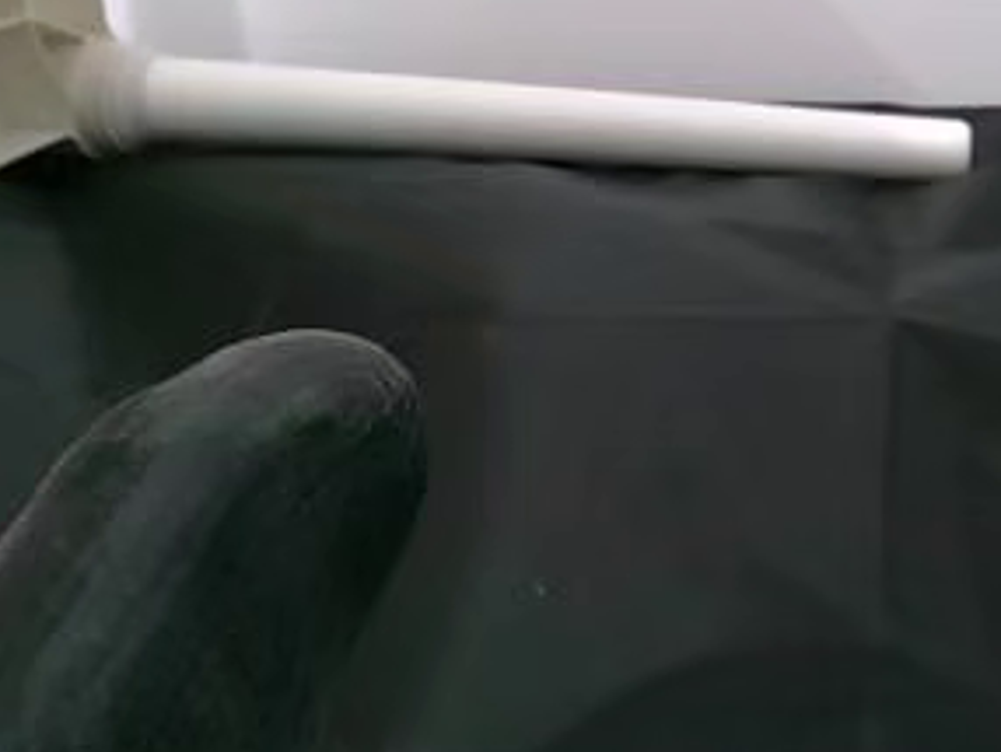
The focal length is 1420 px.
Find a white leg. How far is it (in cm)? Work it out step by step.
Location: (134, 99)
Endpoints: (71, 95), (966, 127)
Span in the image = √((966 - 71)² + (127 - 95)²) = 896 px
True span ≈ 37.6 cm
Distance = focal length × true span / span in the image = 1420 × 37.6 / 896 = 59.6 cm
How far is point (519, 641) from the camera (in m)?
0.25
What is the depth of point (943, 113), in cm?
63.5
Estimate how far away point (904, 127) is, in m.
0.57
